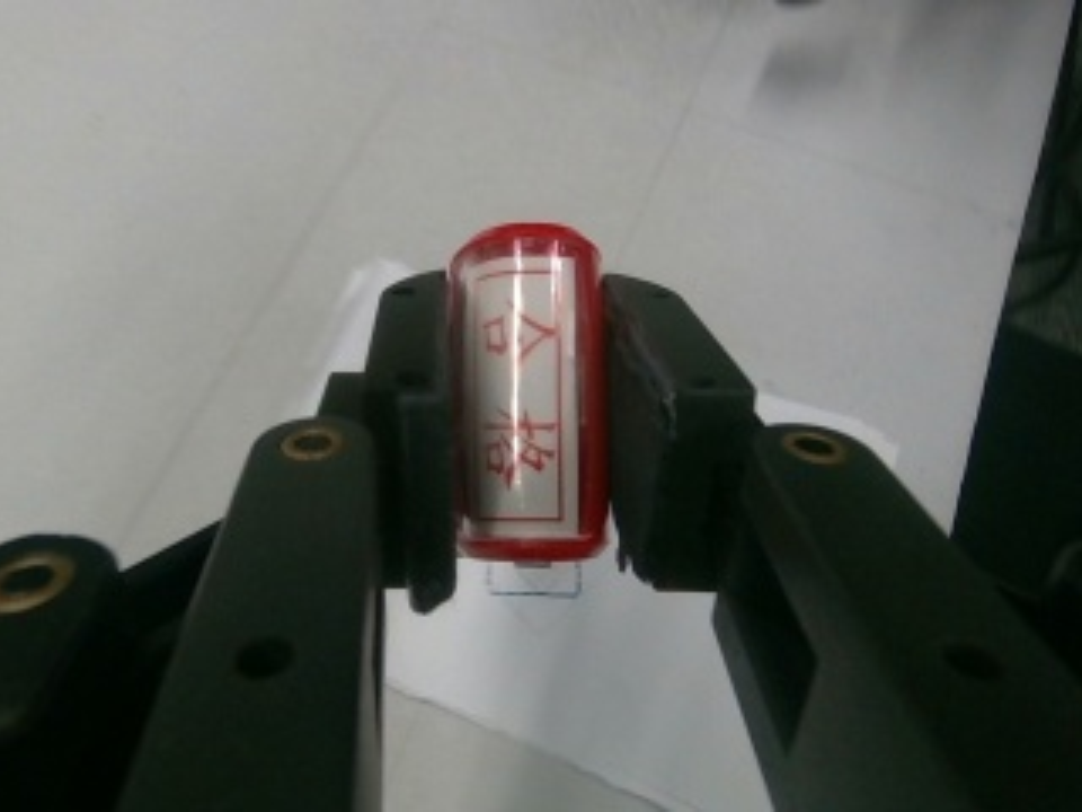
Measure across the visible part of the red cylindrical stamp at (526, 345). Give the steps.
True size ≈ 4.8 cm
Opposite edges: (522, 224), (534, 559)
Size in pixels = √((534 - 522)² + (559 - 224)²) = 335 px
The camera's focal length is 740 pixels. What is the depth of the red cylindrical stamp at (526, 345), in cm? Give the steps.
Distance from the camera = focal length × true size / size in pixels = 740 × 4.8 / 335 = 10.6 cm
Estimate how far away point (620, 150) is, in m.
0.237
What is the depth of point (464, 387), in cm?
10.5
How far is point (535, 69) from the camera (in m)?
0.248
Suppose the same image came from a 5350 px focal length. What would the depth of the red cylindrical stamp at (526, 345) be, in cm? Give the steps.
Distance from the camera = focal length × true size / size in pixels = 5350 × 4.8 / 335 = 76.7 cm
